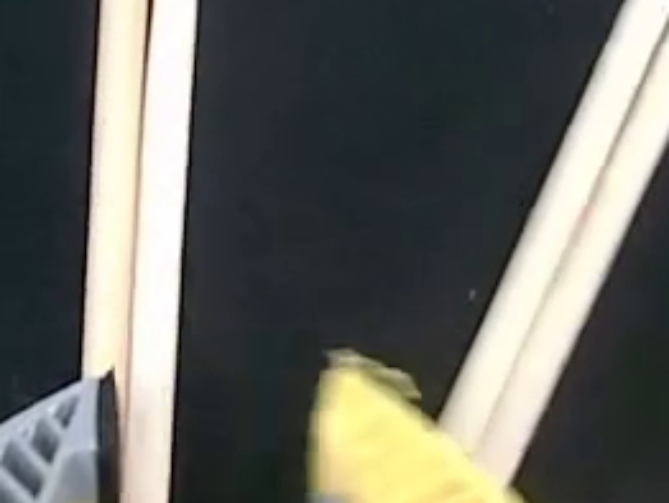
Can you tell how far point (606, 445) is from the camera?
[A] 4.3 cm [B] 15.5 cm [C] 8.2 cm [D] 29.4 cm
B
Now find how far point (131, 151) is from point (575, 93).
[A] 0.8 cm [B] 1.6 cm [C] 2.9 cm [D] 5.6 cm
D
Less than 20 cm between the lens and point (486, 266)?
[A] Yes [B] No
A
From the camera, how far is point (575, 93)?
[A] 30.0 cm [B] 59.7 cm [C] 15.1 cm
C
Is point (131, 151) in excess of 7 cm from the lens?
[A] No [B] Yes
B
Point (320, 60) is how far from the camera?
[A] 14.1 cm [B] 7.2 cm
A
